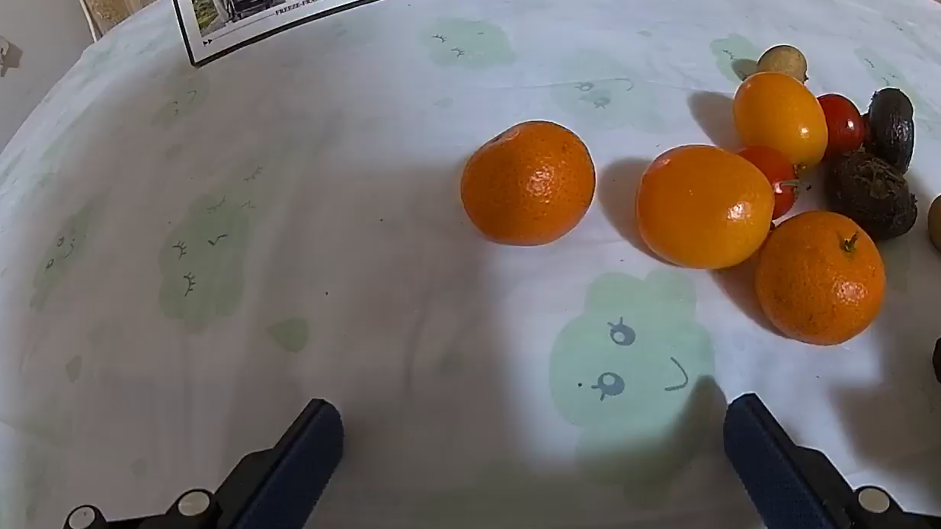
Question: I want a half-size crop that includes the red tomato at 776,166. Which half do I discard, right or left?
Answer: Left.

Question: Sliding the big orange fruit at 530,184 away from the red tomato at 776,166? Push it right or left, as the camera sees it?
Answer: Left.

